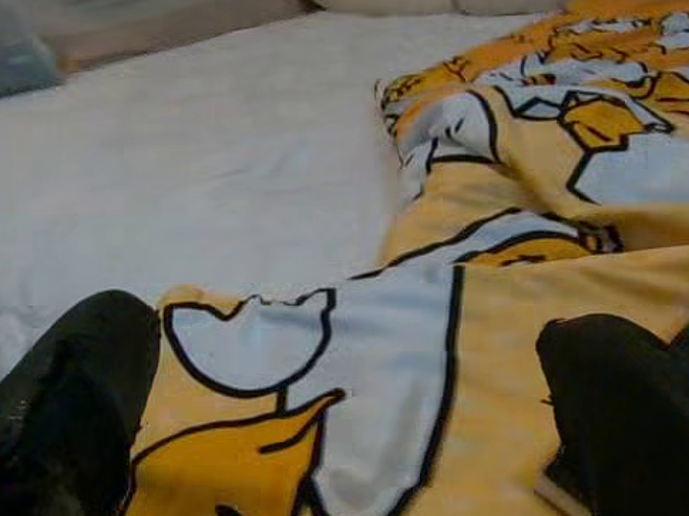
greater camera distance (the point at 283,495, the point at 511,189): the point at 511,189
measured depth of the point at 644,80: 65.9 cm
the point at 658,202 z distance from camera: 34.4 cm
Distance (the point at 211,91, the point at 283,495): 80.7 cm
